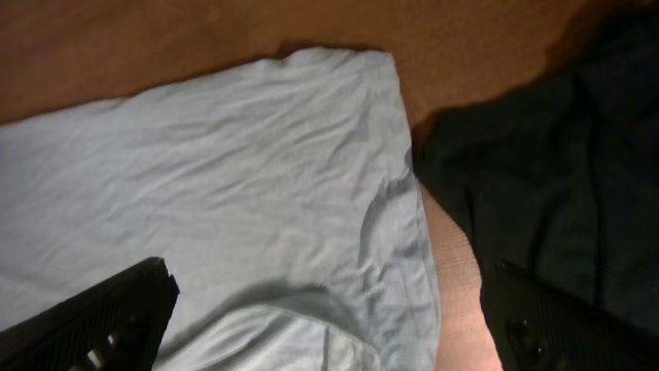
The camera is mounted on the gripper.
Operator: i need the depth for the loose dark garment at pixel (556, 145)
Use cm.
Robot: 24.7 centimetres
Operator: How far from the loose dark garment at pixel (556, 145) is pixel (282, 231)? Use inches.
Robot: 8.7 inches
